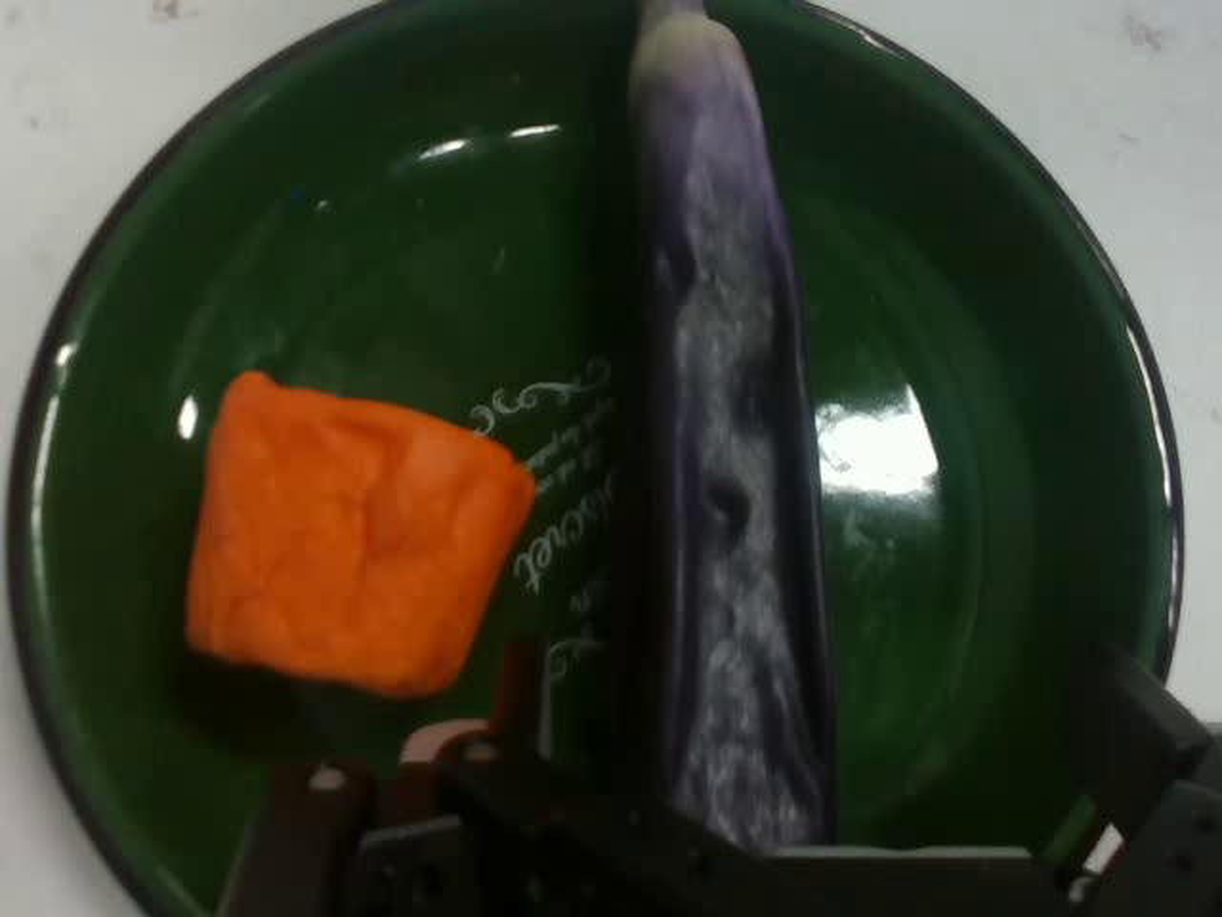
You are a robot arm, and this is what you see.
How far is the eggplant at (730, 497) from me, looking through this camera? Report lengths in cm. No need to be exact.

Looks like 21 centimeters.

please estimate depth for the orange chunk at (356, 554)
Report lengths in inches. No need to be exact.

The orange chunk at (356, 554) sits about 7 inches away.

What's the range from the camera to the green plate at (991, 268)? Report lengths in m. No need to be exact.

Depth: 0.25 meters.

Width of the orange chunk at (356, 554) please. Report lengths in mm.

52 millimeters

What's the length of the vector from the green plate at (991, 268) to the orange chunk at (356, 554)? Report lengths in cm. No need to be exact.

Roughly 15 centimeters in a straight line.

